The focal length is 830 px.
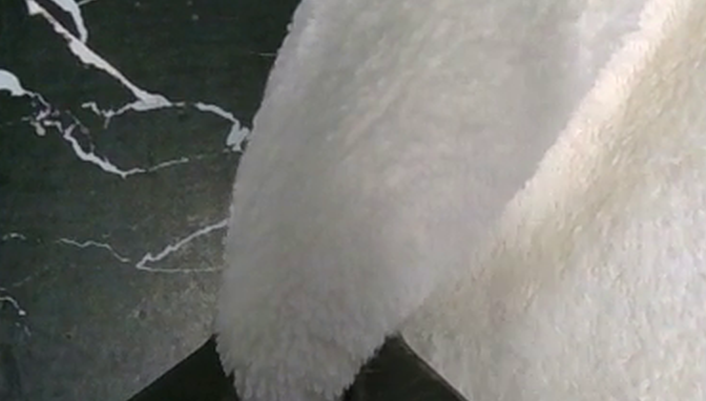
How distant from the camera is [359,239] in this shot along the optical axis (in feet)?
0.329

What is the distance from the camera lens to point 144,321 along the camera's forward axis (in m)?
0.164

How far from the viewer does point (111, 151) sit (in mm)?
165

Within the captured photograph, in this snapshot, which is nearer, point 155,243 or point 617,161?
point 617,161

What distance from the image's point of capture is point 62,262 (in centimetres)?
16.6

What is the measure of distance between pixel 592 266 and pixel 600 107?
2.6 centimetres

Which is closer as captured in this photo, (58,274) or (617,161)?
(617,161)

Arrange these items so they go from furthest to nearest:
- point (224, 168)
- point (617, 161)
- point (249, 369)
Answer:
point (224, 168) → point (617, 161) → point (249, 369)

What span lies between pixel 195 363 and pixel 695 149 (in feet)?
0.291

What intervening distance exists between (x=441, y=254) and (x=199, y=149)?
0.074m

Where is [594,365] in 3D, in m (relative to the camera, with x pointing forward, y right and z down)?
(0.140, 0.041, 0.028)

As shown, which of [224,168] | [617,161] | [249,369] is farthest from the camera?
[224,168]

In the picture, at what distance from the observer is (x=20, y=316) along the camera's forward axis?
6.58 inches

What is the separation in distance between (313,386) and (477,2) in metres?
0.050

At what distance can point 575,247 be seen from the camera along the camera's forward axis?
0.455 feet

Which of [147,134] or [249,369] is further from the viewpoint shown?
[147,134]

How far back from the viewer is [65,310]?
166mm

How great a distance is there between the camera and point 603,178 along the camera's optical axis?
0.451ft

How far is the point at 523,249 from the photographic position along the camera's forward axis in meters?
0.139

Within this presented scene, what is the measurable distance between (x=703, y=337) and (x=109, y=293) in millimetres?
110

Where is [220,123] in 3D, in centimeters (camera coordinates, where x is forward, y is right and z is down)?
(16.2, -2.6, -1.5)

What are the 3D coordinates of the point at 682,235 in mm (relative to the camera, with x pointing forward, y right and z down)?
(137, 55, 6)
